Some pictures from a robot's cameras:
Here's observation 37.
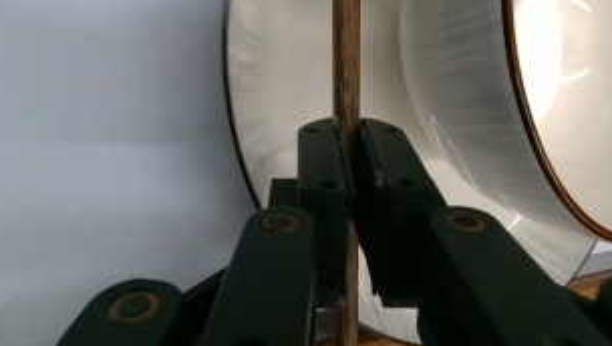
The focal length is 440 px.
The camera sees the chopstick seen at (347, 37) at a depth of ten centimetres.
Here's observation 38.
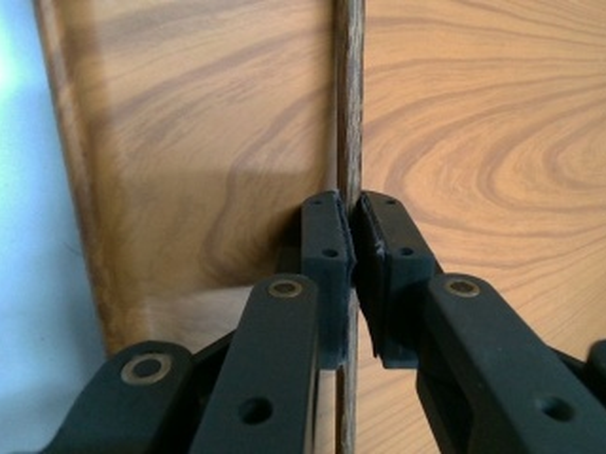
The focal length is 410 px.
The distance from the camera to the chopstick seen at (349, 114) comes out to ten centimetres.
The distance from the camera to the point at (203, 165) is nine centimetres.
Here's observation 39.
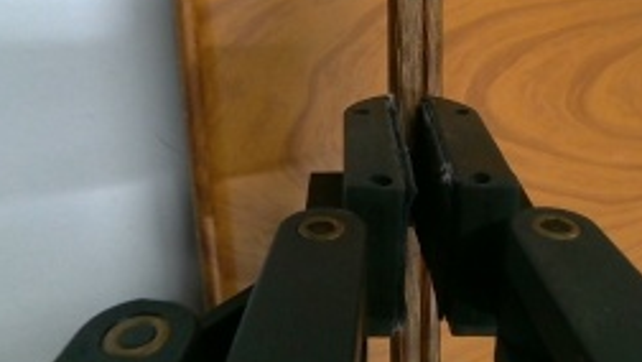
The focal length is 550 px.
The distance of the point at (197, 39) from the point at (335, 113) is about four centimetres.
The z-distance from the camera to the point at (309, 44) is twelve centimetres.
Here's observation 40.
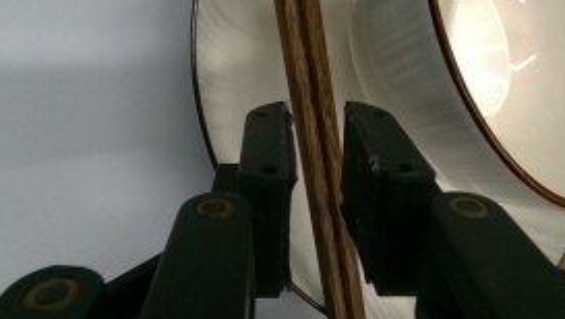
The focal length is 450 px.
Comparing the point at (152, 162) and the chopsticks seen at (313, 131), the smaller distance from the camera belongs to the chopsticks seen at (313, 131).
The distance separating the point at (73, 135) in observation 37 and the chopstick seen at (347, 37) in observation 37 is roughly seven centimetres.
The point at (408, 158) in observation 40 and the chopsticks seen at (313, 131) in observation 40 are three centimetres apart.
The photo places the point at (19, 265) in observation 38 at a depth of eight centimetres.
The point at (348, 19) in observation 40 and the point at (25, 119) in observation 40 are eleven centimetres apart.
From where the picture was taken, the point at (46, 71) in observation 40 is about thirteen centimetres away.
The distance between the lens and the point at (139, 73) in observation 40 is fourteen centimetres.
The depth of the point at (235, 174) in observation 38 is nine centimetres.
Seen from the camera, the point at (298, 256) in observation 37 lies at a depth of six centimetres.
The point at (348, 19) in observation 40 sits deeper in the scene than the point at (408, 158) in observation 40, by nine centimetres.
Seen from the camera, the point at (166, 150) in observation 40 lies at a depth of fourteen centimetres.
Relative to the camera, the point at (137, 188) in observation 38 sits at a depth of eight centimetres.
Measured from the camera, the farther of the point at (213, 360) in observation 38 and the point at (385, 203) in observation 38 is the point at (385, 203) in observation 38.
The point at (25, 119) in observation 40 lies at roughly twelve centimetres from the camera.
